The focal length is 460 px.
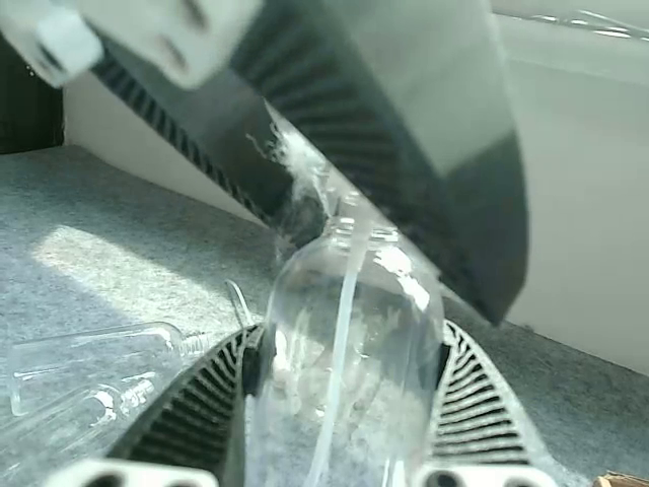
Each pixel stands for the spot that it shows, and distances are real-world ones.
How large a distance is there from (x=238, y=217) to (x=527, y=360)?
37.4 cm

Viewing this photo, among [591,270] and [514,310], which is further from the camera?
[514,310]

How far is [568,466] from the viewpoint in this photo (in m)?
0.306

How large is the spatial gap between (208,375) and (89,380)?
0.241 metres

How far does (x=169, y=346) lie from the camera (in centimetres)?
33.8

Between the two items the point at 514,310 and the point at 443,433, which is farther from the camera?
the point at 514,310

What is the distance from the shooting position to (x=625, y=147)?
39.0 centimetres

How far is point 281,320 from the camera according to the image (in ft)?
0.348

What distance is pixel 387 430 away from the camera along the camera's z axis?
0.326ft

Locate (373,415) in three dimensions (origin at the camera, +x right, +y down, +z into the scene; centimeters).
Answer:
(0.8, 3.7, 9.8)

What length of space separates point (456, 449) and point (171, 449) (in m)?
0.050

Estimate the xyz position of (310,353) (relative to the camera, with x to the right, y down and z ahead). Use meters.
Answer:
(-0.006, 0.024, 0.100)

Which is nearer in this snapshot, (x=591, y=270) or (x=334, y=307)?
(x=334, y=307)

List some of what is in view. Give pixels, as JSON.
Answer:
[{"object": "clear bottle", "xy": [350, 294]}]

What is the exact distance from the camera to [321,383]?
98mm

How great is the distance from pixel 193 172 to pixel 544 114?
435mm

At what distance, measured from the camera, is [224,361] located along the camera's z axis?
0.105 meters

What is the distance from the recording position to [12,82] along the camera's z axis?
2.055 feet
